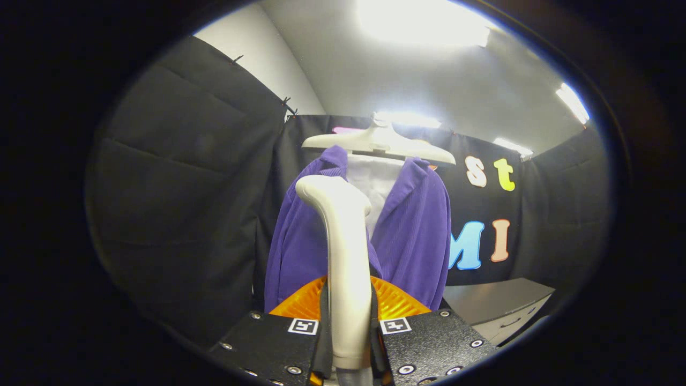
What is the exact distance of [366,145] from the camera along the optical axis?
1.250ft

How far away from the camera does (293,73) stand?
159.8cm

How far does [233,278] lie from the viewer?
1.957 ft

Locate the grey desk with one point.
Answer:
[498,303]

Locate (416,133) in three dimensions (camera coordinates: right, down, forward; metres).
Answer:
(0.434, -0.489, 0.992)

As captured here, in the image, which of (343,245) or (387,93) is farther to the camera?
(387,93)

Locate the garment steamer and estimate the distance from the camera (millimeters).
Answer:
(345, 268), 112 millimeters

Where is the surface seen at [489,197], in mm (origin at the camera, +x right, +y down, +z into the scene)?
(866, -20, 828)

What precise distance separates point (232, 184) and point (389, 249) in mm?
740

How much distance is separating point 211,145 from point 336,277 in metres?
0.778

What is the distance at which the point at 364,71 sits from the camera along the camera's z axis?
1.860 metres

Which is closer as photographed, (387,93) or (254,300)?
(254,300)

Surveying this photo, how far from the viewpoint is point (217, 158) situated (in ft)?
1.906

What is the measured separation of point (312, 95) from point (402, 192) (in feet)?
9.431

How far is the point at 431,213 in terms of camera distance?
31.1 cm

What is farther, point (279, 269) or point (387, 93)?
point (387, 93)

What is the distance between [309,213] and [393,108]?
3.214 meters

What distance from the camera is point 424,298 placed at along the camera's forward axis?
0.275 m

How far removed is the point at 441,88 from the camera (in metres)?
1.853
